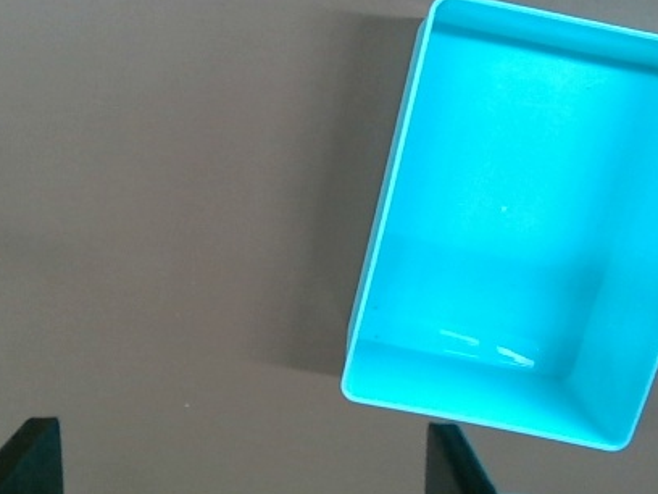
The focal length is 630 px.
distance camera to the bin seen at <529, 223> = 578 mm
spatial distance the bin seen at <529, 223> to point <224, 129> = 289 mm
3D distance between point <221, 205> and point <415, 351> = 232 mm
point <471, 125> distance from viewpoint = 553 mm
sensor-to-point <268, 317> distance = 603 mm
